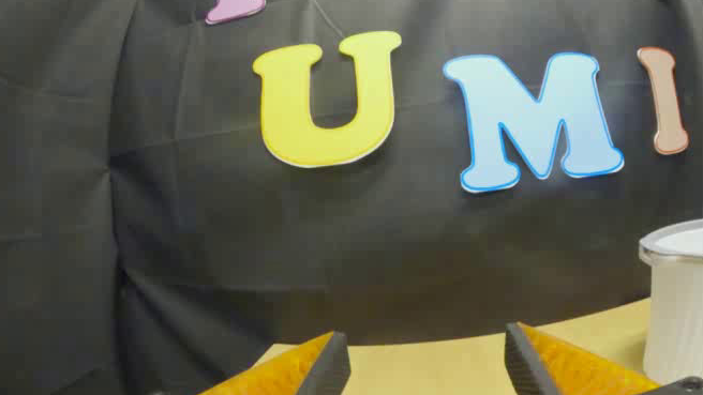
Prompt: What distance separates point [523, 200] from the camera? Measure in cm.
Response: 63.7

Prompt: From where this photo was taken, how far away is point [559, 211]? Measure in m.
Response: 0.622

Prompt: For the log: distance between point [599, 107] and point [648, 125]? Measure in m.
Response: 0.162

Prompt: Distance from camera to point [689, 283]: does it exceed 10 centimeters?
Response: Yep.

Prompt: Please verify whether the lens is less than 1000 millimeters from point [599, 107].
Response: Yep.

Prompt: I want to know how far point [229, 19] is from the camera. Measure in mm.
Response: 809

